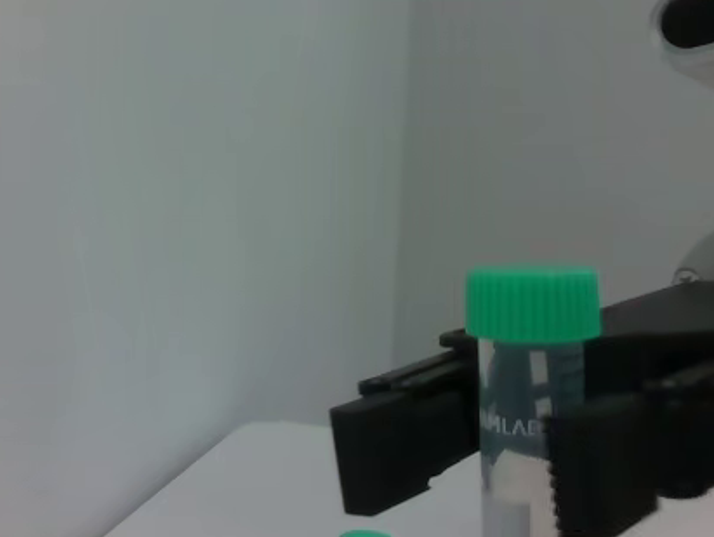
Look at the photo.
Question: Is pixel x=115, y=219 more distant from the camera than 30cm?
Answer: Yes

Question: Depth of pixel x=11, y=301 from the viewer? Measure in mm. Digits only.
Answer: 533

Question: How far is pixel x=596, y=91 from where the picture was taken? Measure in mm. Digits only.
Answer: 960

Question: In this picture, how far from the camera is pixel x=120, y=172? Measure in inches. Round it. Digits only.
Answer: 24

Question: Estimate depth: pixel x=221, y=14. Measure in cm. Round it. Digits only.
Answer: 69

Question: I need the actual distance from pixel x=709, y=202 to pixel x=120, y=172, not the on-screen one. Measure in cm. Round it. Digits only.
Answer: 56

